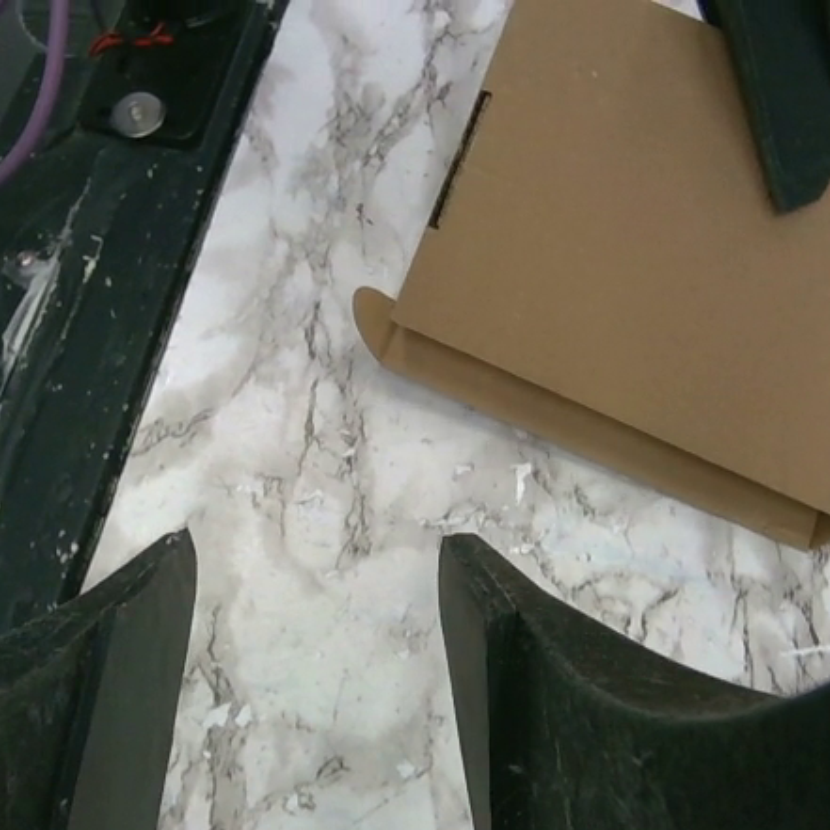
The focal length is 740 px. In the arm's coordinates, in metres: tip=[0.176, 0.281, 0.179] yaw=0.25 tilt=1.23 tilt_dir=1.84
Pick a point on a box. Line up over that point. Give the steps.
Box: at (612, 292)
Going straight down, the gripper lands at: (348, 638)
Offset right in the picture ≈ 0.100 m
Offset up in the picture ≈ 0.113 m
Picture right, in the arm's axes = (cos(yaw), sin(yaw)) = (cos(0.25), sin(0.25)) = (0.969, 0.247)
Picture up, in the arm's axes = (-sin(yaw), cos(yaw)) = (-0.247, 0.969)
Move = offset right * picture right + offset up * picture up = 0.100 * (0.969, 0.247) + 0.113 * (-0.247, 0.969) = (0.069, 0.134) m
Goal = tip + move = (0.176, 0.281) + (0.069, 0.134) = (0.245, 0.415) m
Length of the move = sqrt(0.069^2 + 0.134^2) = 0.151 m
Lined up before the move (within 0.02 m)? 0.151 >= 0.02, so no
